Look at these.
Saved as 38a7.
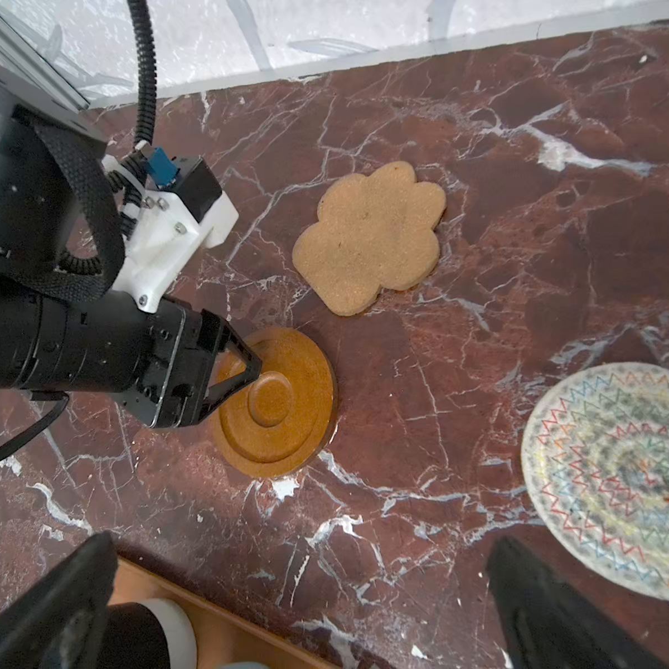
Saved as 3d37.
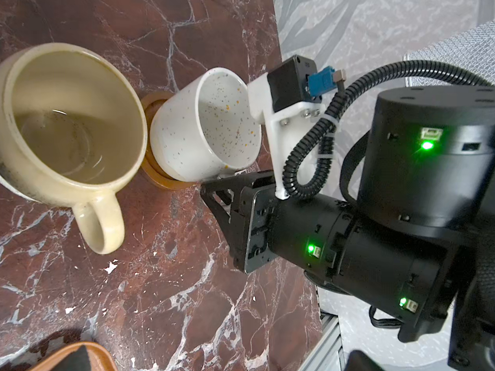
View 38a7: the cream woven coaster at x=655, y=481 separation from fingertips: 20.6 cm
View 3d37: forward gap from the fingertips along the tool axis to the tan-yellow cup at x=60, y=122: 18.6 cm
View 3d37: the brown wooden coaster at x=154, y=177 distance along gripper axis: 22.3 cm
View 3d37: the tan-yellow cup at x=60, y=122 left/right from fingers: left 13.6 cm
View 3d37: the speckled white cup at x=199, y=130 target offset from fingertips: left 1.2 cm / up 4.6 cm / forward 17.2 cm
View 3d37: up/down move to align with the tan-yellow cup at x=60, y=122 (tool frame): up 5.0 cm
